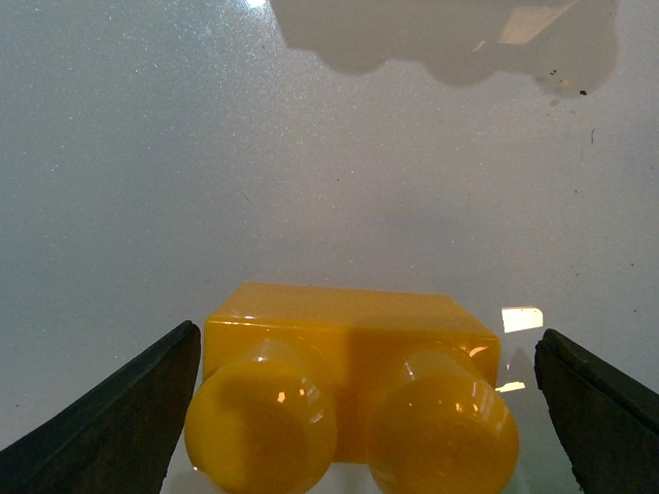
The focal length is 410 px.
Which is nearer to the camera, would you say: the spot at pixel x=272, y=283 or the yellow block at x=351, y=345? The yellow block at x=351, y=345
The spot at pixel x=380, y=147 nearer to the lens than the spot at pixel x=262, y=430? No
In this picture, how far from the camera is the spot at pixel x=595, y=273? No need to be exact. 12 centimeters
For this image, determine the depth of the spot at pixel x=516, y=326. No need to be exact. 12 centimeters
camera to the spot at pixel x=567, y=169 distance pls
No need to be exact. 12 centimeters
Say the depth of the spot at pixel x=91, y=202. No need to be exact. 12 centimeters
